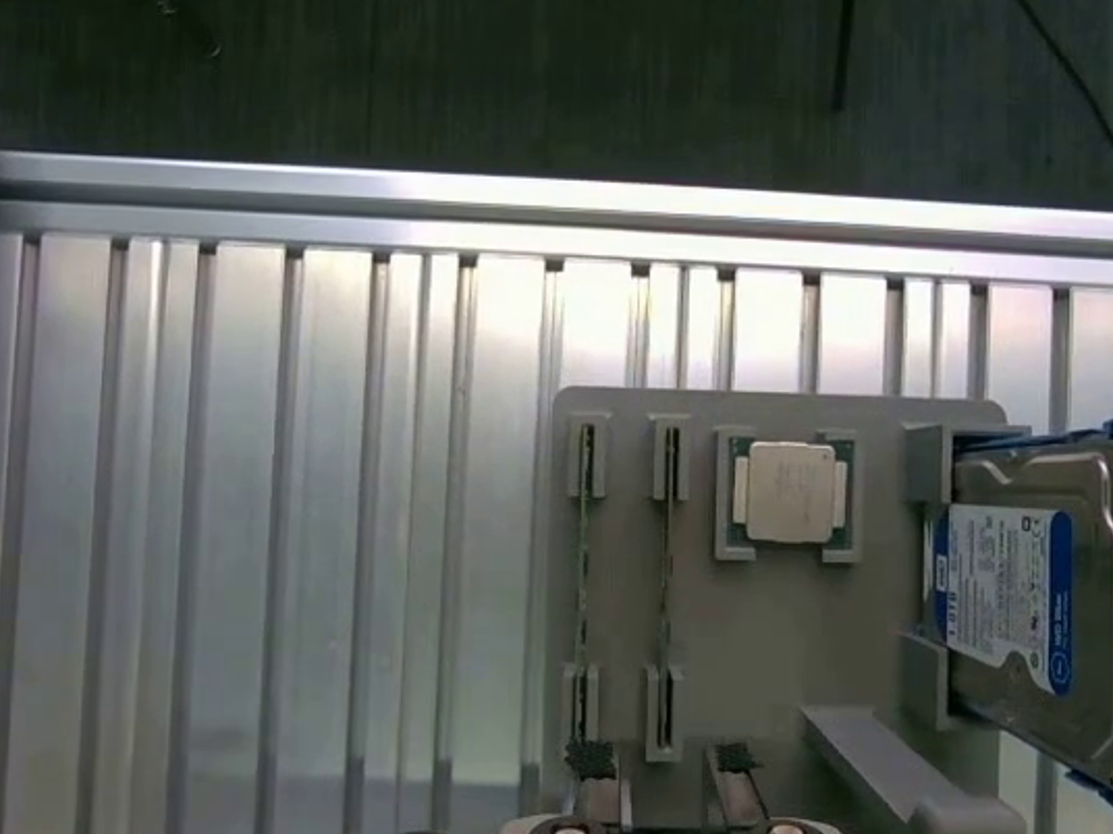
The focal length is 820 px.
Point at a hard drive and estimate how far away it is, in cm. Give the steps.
Position in the image: (1076, 629)
Opposite edges: (1069, 765), (1073, 442)
Span in pixels = √((1073 − 1069)² + (765 − 442)²) = 323 px
Actual span ≈ 10.1 cm
Distance = focal length × actual span ÷ span in pixels = 820 × 10.1 ÷ 323 = 25.6 cm
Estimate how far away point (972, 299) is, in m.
0.387
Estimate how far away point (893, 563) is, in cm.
37.0
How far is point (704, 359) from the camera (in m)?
0.378
